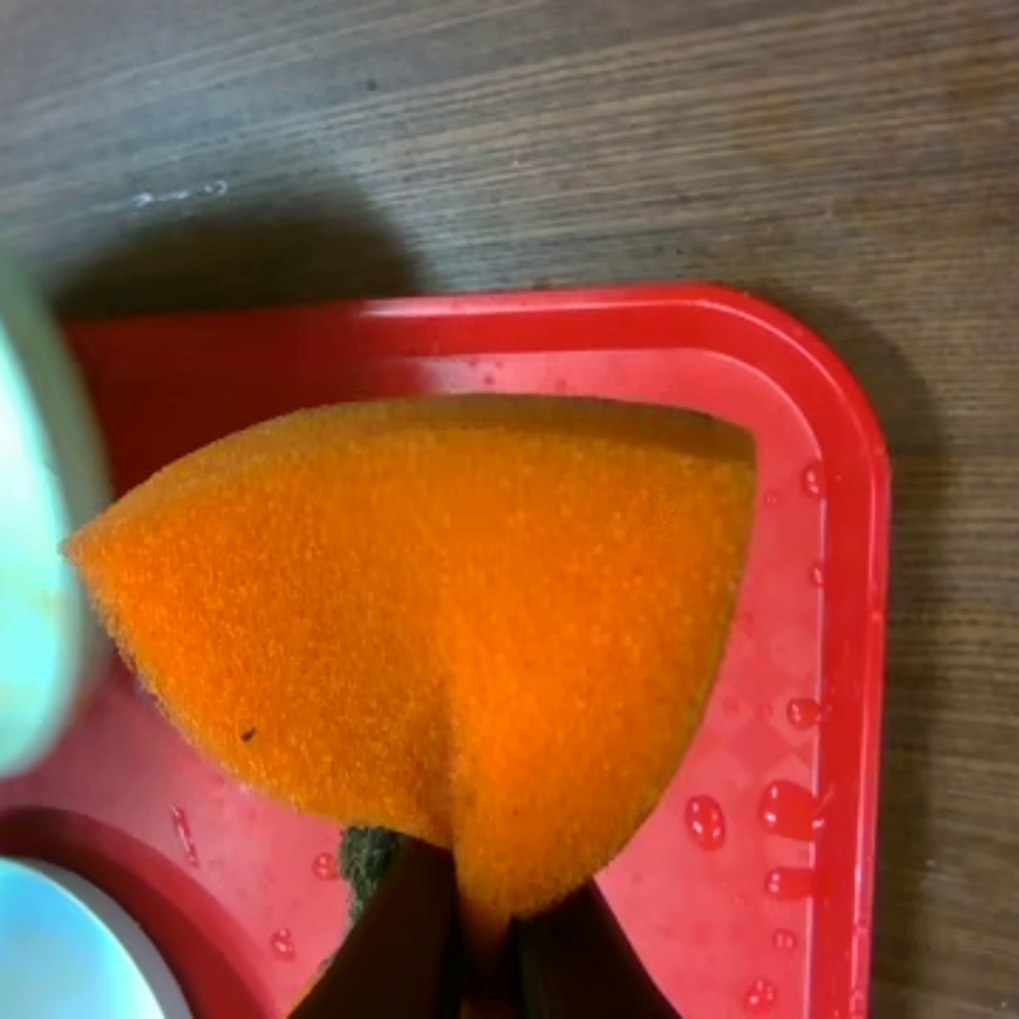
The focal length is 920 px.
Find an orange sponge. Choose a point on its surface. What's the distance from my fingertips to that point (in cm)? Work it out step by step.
Where the fingertips would meet: at (484, 844), depth ≈ 9.5 cm
Orange sponge: at (411, 584), depth ≈ 7.7 cm
Ahead = object depth − fingertip depth = 7.7 − 9.5 = -1.8 cm
Right of the fingertips ≈ -0.6 cm
Down from the fingertips ≈ -2.8 cm
Distance = √(ahead² + right² + down²) = √((-1.8)² + (-0.6)² + (-2.8)²) = 3.4 cm
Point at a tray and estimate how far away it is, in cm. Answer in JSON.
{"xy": [737, 881], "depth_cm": 23.9}
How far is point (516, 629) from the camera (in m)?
0.08
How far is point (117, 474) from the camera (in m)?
0.30
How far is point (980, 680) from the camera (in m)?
0.21
